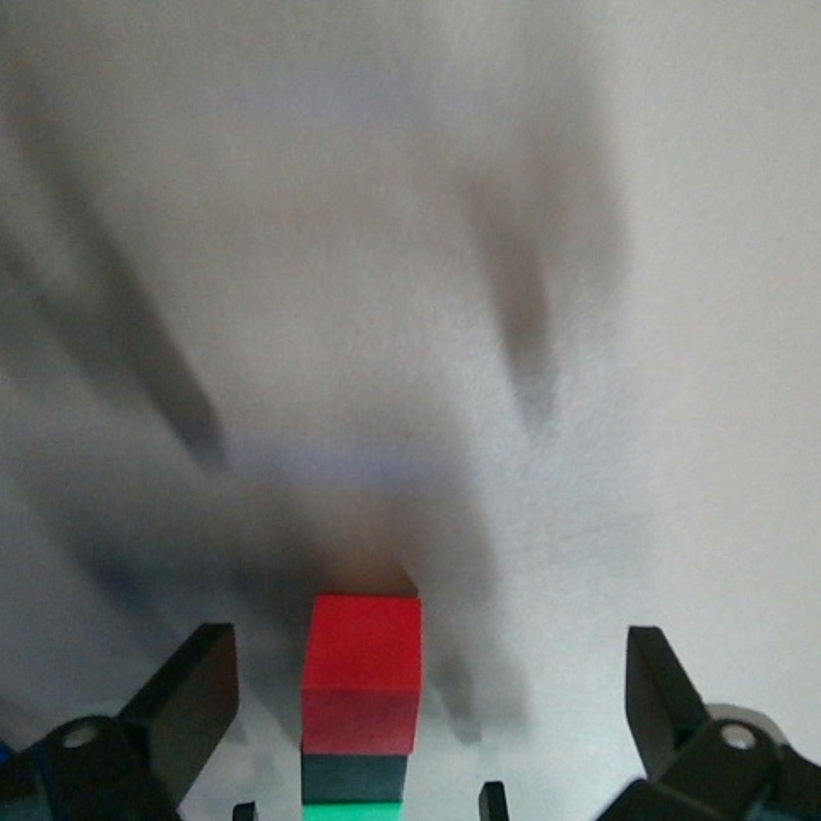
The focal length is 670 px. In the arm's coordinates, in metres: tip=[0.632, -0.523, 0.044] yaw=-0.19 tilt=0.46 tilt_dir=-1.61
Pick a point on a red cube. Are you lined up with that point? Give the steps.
Red cube: at (363, 654)
Spot straight below the gripper: (428, 536)
Offset right in the image: about -0.021 m
Offset up in the image: about -0.019 m
Image right, in the arm's axes = (cos(yaw), sin(yaw)) = (cos(-0.19), sin(-0.19)) = (0.982, -0.189)
Image up, in the arm's axes = (-sin(yaw), cos(yaw)) = (0.189, 0.982)
Move = offset right * image right + offset up * image up = -0.021 * (0.982, -0.189) + (-0.019) * (0.189, 0.982) = (-0.024, -0.015) m
New position = tip + move = (0.632, -0.523) + (-0.024, -0.015) = (0.608, -0.538) m
Length of the move = sqrt((-0.024)^2 + (-0.015)^2) = 0.028 m
Lined up (within 0.02 m)? 0.028 >= 0.02, so no
